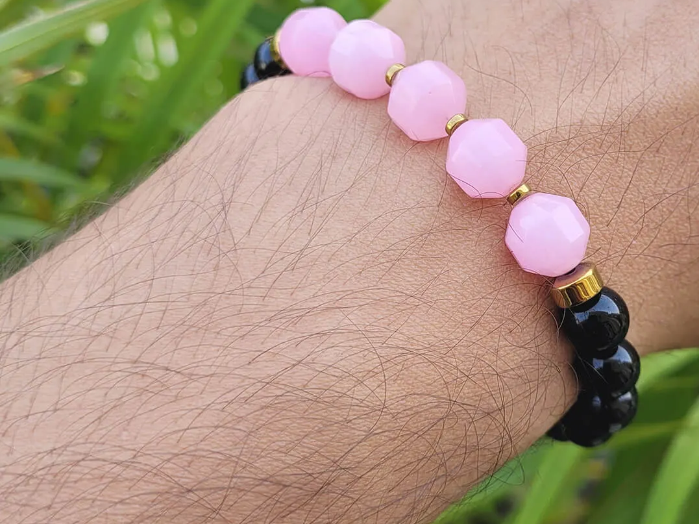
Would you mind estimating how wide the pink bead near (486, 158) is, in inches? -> 0.4 inches
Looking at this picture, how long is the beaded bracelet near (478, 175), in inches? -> 2.5 inches
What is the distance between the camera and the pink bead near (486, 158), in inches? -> 6.2 inches
